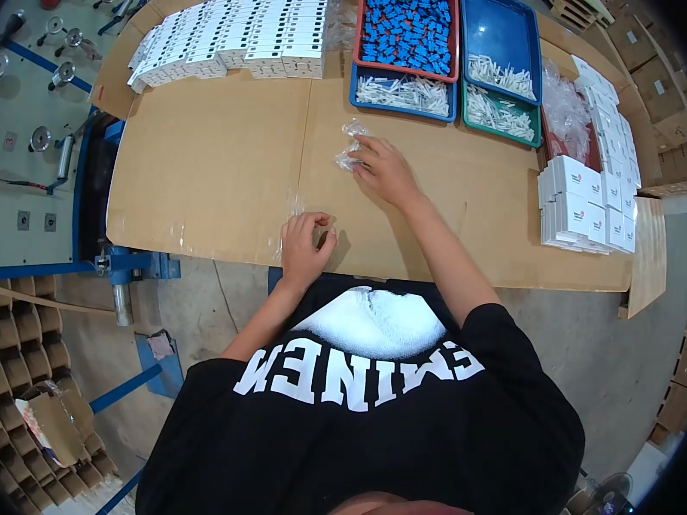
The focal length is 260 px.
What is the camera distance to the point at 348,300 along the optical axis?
39.5 cm

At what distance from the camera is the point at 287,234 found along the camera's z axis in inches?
19.54

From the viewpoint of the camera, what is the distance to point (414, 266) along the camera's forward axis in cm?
52.1

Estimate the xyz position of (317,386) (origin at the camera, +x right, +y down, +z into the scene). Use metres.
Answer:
(-0.028, 0.148, 0.276)

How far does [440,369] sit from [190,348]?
1.427 m

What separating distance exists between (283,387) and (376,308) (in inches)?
7.60

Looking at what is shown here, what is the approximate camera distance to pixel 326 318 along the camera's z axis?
1.183ft

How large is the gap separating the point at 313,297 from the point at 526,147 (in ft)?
2.093

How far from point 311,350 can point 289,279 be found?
0.192 metres

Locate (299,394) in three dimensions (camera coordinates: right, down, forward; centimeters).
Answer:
(-4.5, 14.8, 25.5)

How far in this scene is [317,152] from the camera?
0.526m

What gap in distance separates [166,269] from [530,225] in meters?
1.602

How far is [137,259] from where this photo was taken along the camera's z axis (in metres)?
1.082

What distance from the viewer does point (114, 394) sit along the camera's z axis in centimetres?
88.4

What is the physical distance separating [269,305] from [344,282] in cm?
17.2

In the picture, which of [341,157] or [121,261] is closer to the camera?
[341,157]

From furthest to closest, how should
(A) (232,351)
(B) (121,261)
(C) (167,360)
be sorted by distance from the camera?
1. (C) (167,360)
2. (B) (121,261)
3. (A) (232,351)

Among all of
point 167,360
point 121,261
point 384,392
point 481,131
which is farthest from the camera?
point 167,360

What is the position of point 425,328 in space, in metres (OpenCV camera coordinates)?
(0.130, 0.111, 0.391)

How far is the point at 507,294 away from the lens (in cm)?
121.2

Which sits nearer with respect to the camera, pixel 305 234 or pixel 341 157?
pixel 305 234

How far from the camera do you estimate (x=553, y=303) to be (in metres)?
1.134
